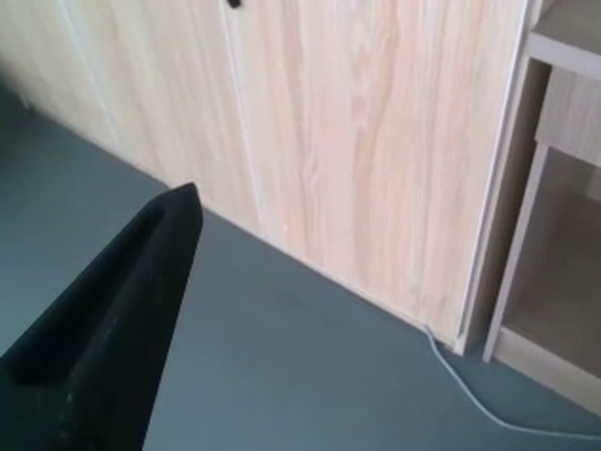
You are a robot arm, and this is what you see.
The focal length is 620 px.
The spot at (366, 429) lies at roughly 0.99 metres from the camera.
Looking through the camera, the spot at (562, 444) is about 0.94 metres away.
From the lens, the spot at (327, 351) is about 1.09 metres away.
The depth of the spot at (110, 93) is 1.17 metres.
